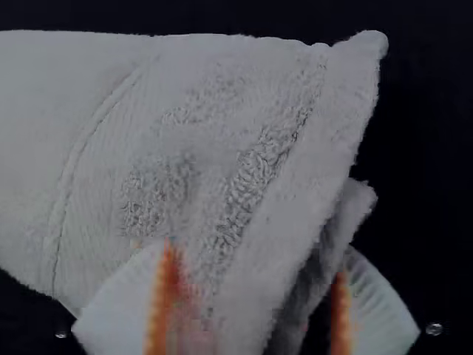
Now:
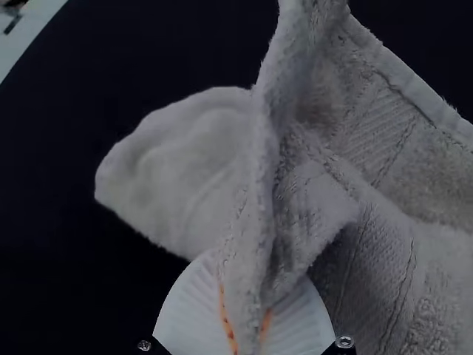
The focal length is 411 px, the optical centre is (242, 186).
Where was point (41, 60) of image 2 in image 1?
out of view
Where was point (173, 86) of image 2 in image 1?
out of view
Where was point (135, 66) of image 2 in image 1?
out of view
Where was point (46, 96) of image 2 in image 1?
out of view
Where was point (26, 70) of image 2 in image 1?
out of view
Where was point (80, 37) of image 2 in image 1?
out of view
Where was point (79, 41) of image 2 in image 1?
out of view
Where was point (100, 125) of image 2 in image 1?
out of view
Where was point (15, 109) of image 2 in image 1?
out of view
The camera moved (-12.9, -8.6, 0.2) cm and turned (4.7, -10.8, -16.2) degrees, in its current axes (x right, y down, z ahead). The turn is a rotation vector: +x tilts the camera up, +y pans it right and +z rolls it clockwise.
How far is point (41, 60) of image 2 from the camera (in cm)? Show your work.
Same point in image 1: out of view, so can't triangulate
Depth ≈ 43.9 cm
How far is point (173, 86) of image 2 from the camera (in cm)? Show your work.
Same point in image 1: out of view, so can't triangulate
Depth ≈ 30.9 cm
